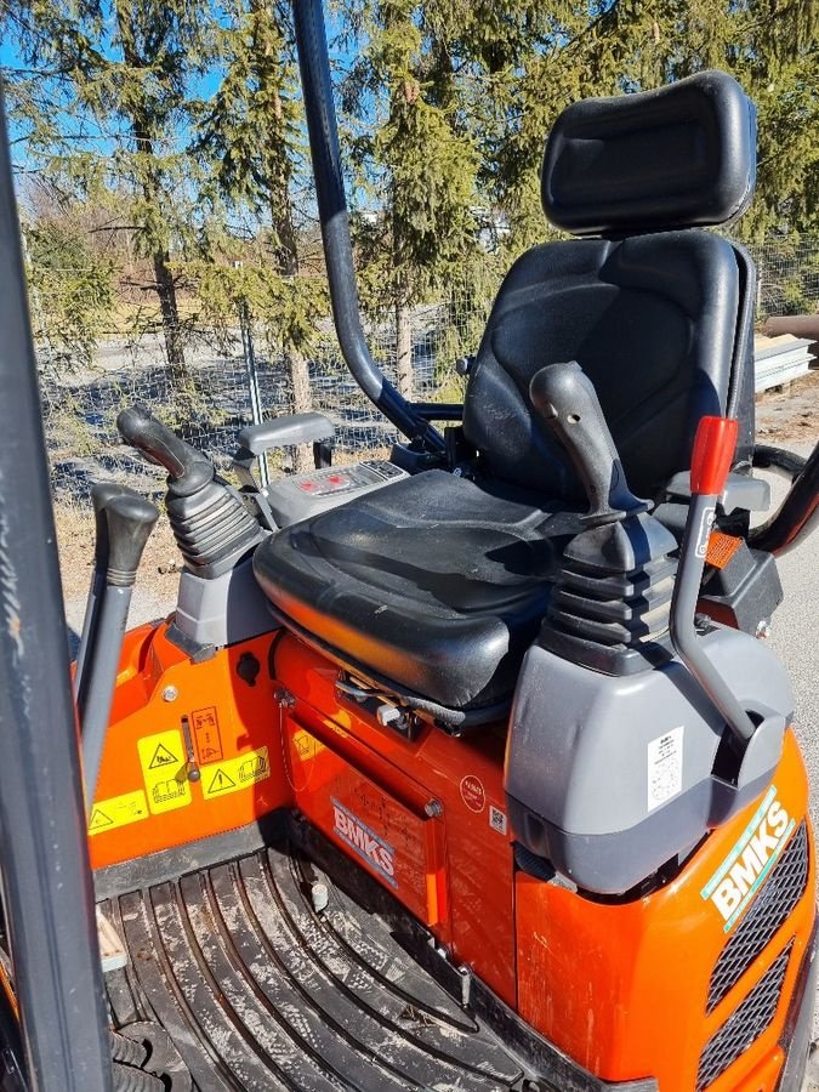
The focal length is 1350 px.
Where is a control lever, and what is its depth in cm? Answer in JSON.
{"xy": [693, 566], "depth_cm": 123.9}
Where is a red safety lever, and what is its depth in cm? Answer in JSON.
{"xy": [712, 455], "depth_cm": 120.7}
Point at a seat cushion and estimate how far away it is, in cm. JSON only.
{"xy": [421, 583], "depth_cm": 165.3}
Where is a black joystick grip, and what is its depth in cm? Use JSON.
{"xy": [585, 439], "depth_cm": 124.9}
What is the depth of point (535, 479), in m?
2.00
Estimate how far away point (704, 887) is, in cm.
144.2
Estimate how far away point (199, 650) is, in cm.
188.0
